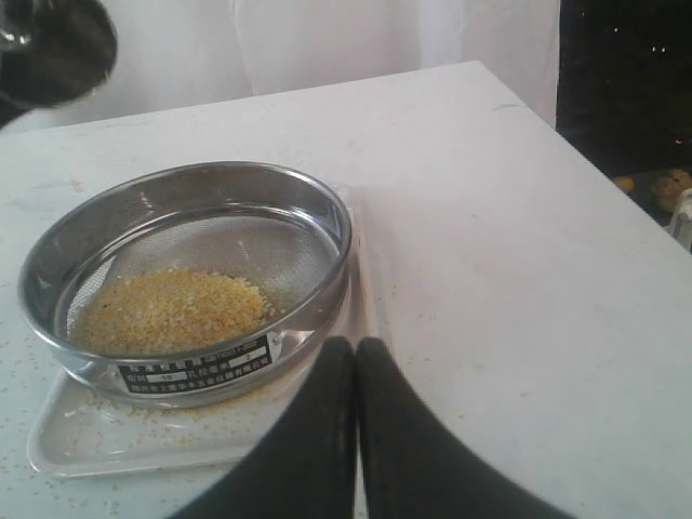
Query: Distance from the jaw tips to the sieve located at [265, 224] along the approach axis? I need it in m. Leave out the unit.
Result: 0.319
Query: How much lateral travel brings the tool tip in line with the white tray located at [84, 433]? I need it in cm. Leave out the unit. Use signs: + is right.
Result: -14.7
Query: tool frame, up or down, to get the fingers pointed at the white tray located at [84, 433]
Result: down
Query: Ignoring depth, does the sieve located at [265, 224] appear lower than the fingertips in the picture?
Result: no
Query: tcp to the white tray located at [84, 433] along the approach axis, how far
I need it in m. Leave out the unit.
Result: 0.148
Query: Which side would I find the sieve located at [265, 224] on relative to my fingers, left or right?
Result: left
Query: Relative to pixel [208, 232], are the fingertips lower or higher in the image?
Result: lower
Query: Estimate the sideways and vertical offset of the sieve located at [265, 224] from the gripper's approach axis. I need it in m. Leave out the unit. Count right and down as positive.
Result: -0.064, 0.070
